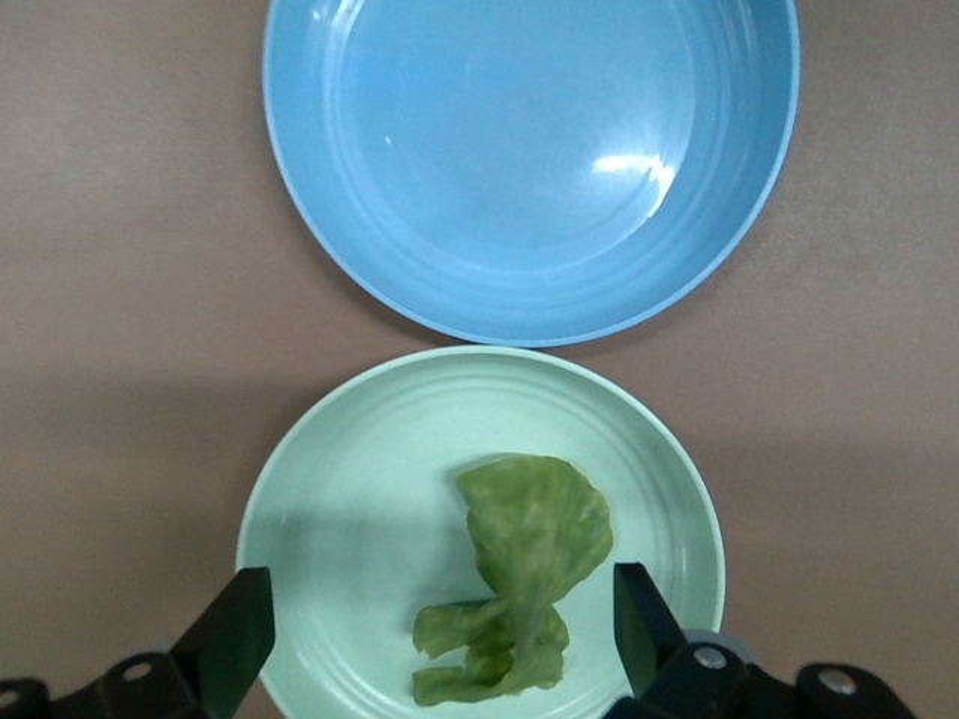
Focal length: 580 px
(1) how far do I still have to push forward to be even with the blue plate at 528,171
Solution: 0.088 m
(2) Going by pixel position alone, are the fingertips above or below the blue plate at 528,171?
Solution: below
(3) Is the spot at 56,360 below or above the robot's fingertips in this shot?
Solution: above
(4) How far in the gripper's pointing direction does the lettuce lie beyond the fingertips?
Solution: 0.052 m
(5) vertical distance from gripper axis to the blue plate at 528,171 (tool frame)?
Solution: 0.128 m up
